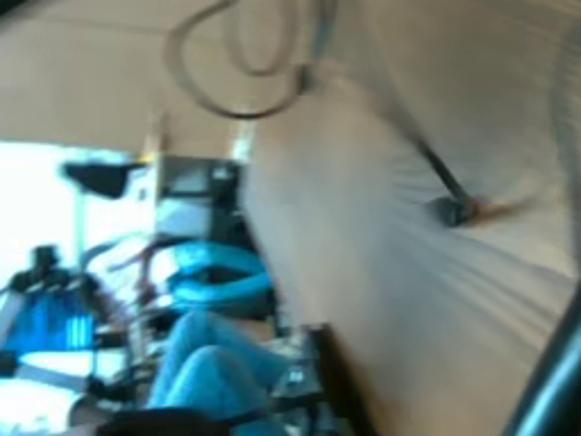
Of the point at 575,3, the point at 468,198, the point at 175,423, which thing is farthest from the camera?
the point at 175,423

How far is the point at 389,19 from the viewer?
18.64 inches

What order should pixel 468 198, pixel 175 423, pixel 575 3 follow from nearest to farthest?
pixel 575 3 → pixel 468 198 → pixel 175 423

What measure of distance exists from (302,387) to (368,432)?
6.8 centimetres

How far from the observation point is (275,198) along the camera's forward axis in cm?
76.4

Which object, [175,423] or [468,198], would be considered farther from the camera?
[175,423]

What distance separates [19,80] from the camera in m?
0.889

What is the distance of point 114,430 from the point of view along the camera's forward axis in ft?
1.456

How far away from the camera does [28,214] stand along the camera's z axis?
151.76 inches

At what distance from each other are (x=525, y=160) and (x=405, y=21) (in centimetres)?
16.9

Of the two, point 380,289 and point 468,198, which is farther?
point 380,289

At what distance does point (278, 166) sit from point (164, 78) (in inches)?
9.17

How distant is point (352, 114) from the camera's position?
1.773 ft

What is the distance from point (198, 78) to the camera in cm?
91.6

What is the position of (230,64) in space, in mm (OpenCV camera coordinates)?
(-67, -184, 914)

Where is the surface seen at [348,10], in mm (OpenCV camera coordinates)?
(45, -157, 558)

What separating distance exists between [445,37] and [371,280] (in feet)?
0.584

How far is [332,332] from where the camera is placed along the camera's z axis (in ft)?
1.877

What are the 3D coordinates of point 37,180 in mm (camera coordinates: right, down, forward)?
(-1175, -182, 3825)

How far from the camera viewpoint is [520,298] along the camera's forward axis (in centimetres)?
31.5

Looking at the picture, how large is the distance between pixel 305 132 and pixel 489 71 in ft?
1.081

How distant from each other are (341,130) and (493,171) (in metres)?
0.236
